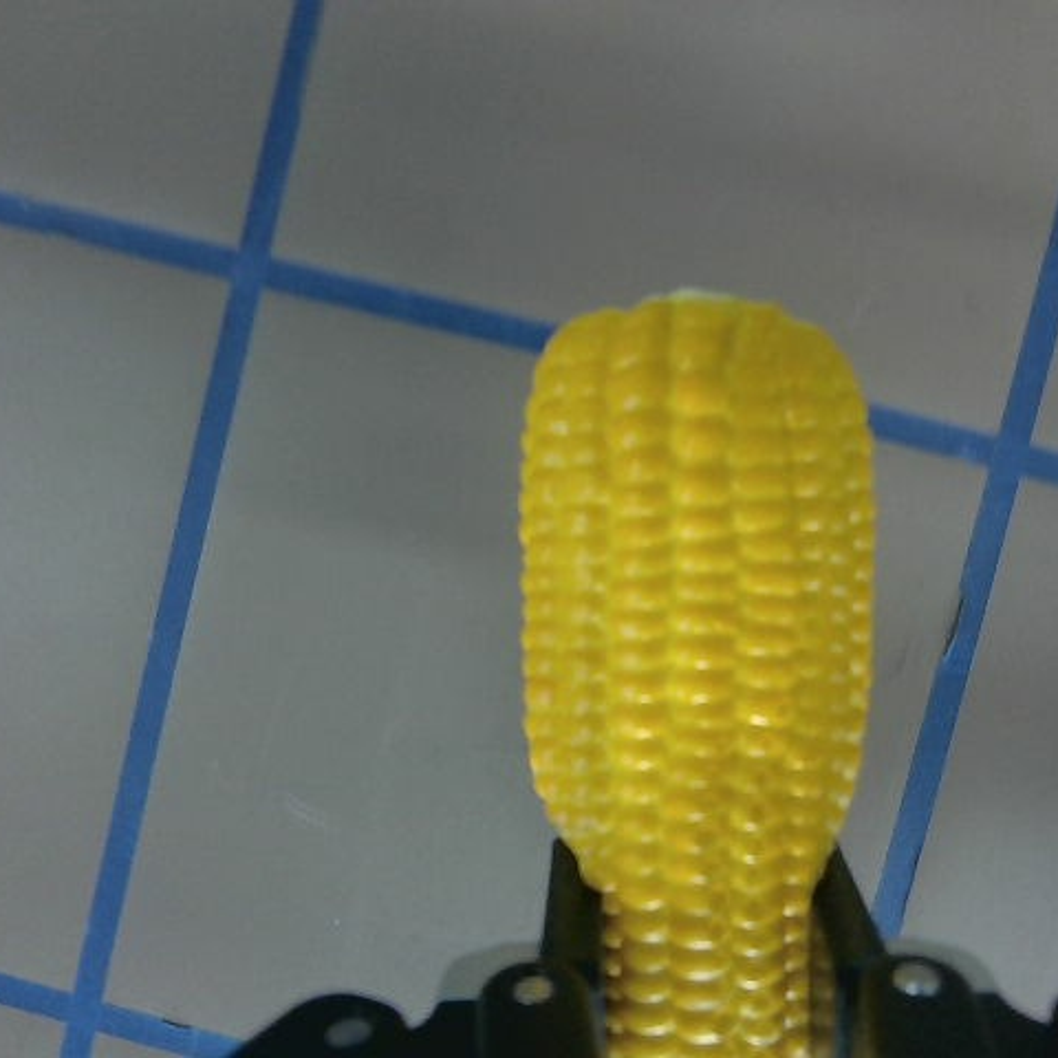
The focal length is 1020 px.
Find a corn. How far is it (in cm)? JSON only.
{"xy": [697, 505], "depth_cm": 13.4}
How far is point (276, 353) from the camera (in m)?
0.309
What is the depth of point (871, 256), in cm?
30.3
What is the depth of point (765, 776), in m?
0.134
